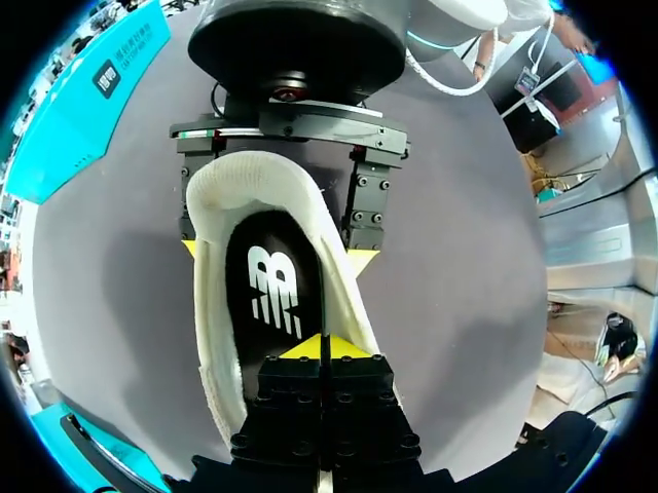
Of the two, the point at (339,150) and the insole at (272,298), which one is farther back?
point at (339,150)
Say whether the point at (185,320) sits closer to the lens than the point at (246,271) does.
No
How far is the point at (403,128) from where the picture was taken? In cm, please. Just the number.
9.6
